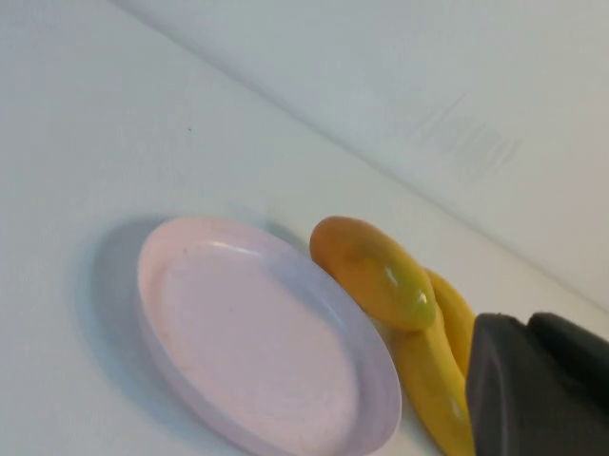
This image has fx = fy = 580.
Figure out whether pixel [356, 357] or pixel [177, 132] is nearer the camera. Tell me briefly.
Pixel [356, 357].
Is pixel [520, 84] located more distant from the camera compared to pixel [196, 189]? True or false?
true
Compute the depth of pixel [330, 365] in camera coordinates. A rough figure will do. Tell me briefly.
The camera is 38 cm from pixel [330, 365].
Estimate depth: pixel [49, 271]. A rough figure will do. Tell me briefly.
Around 30 cm.
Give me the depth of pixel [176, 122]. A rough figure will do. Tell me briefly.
Its depth is about 54 cm.
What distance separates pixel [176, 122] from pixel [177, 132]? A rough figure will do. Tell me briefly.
The distance is about 2 cm.
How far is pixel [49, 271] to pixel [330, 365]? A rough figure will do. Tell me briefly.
That's roughly 18 cm.
